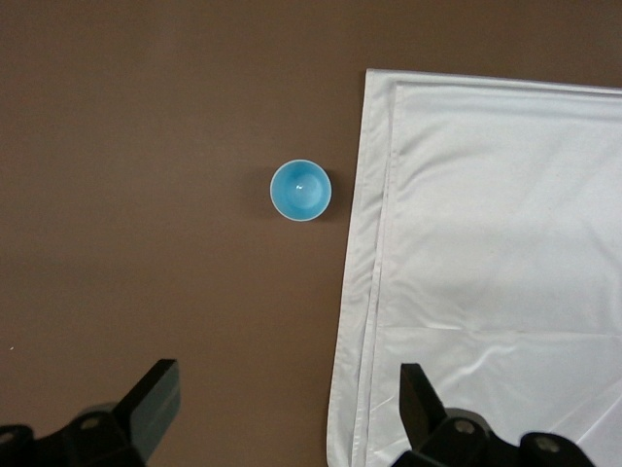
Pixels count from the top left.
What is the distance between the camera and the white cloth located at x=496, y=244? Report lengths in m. 0.551 meters or so.
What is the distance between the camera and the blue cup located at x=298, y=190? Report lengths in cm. 55.3 centimeters.
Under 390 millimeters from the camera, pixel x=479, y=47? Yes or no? no
